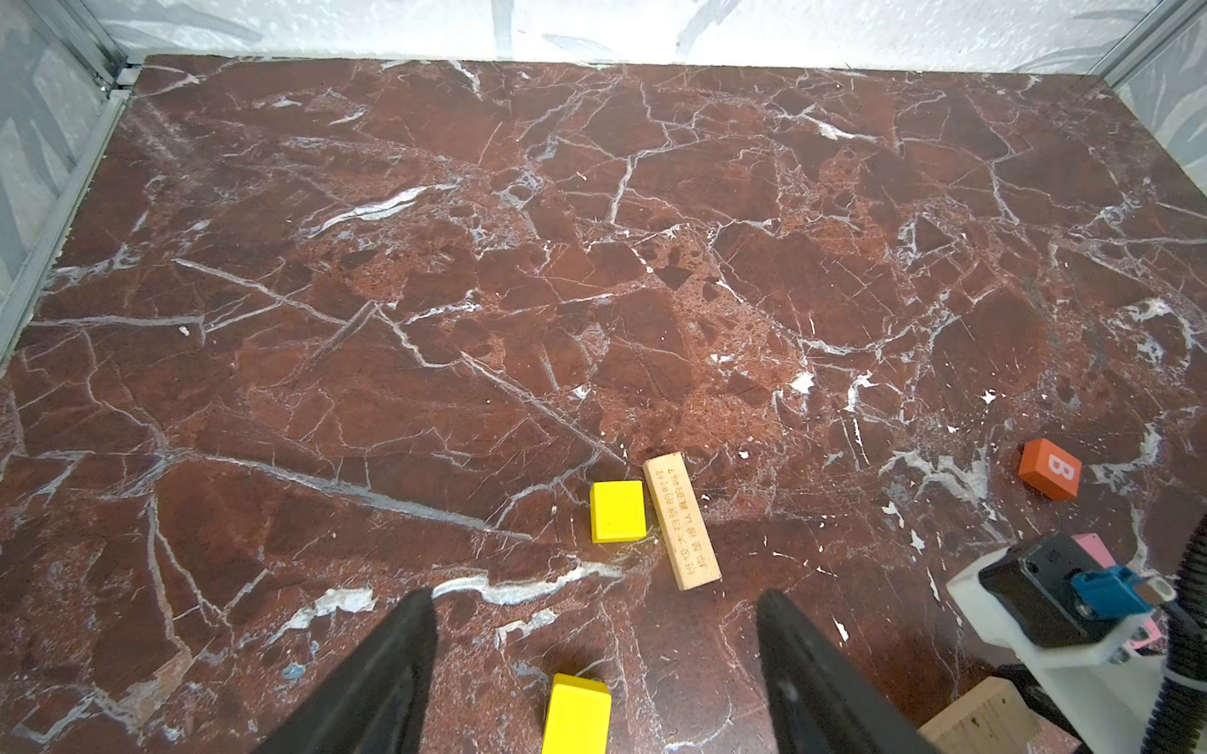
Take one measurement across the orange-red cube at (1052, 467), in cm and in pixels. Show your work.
Real size ≈ 3.5 cm
Edges: (1038, 490), (1064, 450)
Apparent size = √((1064 − 1038)² + (490 − 450)²) = 48 px
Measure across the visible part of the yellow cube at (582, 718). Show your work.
Real size ≈ 3.1 cm
Edges: (547, 713), (609, 722)
Apparent size = √((609 − 547)² + (722 − 713)²) = 63 px
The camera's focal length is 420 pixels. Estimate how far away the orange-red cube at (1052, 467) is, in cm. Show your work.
Depth = focal length × real size / apparent size = 420 × 3.5 / 48 = 30.6 cm
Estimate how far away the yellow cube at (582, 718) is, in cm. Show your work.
Depth = focal length × real size / apparent size = 420 × 3.1 / 63 = 20.7 cm
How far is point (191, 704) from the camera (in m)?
0.220
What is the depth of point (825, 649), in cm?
7.4
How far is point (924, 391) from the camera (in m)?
0.340
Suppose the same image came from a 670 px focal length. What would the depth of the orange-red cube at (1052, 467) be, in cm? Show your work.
Depth = focal length × real size / apparent size = 670 × 3.5 / 48 = 48.9 cm
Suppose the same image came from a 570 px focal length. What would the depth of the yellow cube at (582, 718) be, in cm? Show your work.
Depth = focal length × real size / apparent size = 570 × 3.1 / 63 = 28.0 cm
